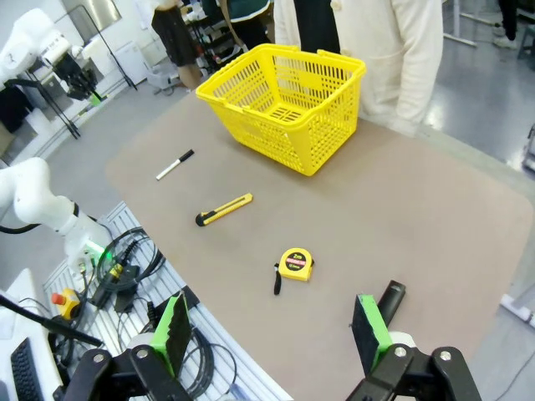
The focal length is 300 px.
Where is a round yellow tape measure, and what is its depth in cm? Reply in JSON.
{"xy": [296, 263], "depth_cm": 54.6}
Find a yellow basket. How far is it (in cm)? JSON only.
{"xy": [285, 100], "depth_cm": 85.6}
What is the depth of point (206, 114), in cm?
98.7
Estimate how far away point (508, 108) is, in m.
1.772
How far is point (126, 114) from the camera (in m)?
3.411
